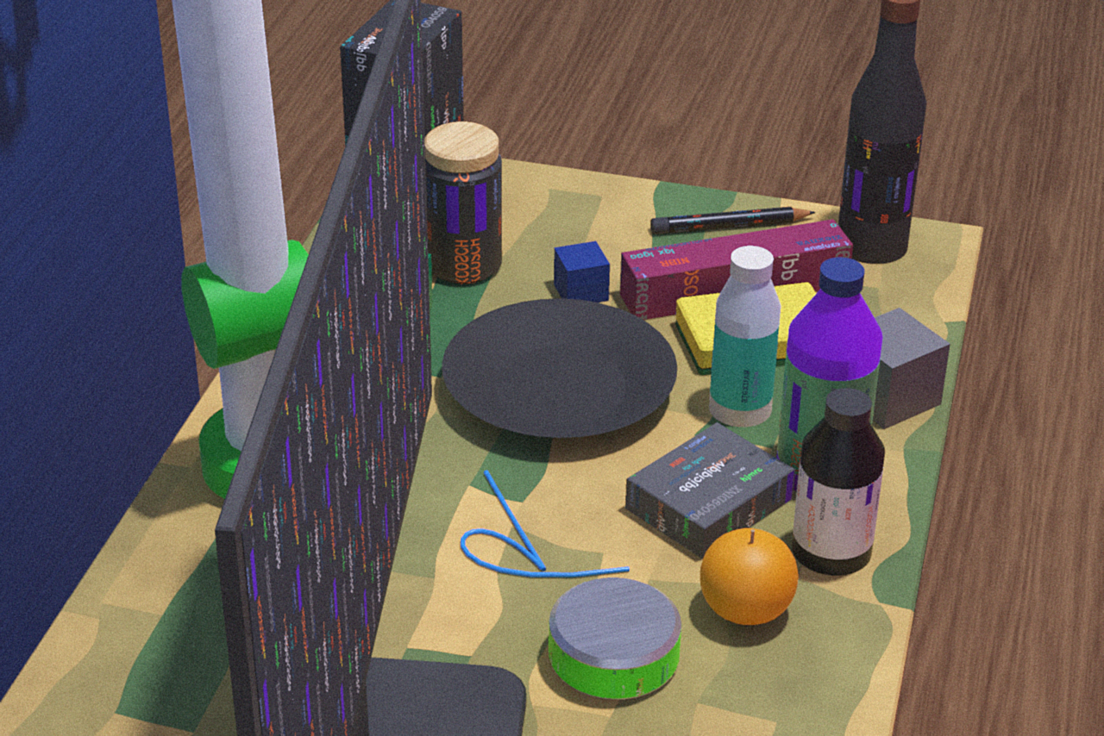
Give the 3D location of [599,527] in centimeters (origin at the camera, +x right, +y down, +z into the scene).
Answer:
(3.3, 11.1, 148.2)

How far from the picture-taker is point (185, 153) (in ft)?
10.88

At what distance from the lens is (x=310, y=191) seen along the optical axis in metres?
3.23

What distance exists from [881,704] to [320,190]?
2.03 metres

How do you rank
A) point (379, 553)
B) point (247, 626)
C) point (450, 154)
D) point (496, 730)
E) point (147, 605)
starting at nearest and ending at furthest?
point (247, 626) → point (379, 553) → point (496, 730) → point (147, 605) → point (450, 154)

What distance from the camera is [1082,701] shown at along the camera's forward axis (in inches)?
93.22

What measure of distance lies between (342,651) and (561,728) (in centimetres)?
26.1

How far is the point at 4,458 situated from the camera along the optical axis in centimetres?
174.9

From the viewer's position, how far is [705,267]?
167.4 cm

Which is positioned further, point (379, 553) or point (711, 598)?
point (711, 598)

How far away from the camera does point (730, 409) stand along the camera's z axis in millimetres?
1569

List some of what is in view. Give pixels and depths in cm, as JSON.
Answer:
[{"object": "can", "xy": [614, 638], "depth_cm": 134.1}, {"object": "box", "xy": [709, 489], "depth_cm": 147.2}]

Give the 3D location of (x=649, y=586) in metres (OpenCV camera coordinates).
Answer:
(0.064, 0.143, 1.381)

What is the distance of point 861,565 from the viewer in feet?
4.75

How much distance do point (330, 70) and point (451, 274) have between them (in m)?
1.90

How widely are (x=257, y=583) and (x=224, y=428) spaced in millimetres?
650

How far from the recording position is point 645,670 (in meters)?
1.33

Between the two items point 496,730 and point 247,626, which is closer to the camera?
point 247,626
